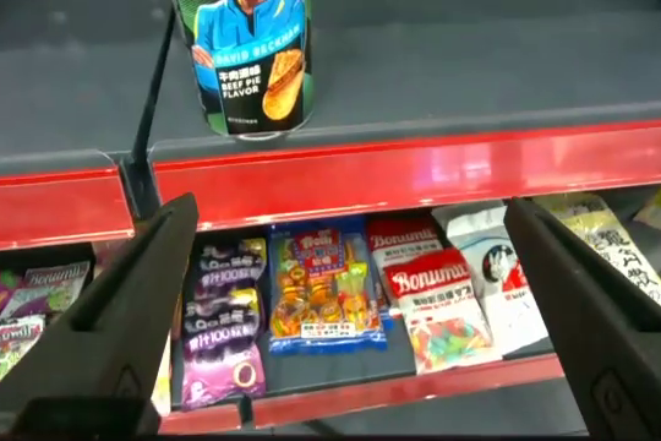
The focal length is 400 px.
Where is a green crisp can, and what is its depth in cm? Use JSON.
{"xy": [249, 61], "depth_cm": 18.3}
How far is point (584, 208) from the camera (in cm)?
68.9
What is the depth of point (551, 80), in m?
0.26
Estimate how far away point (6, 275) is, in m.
0.61
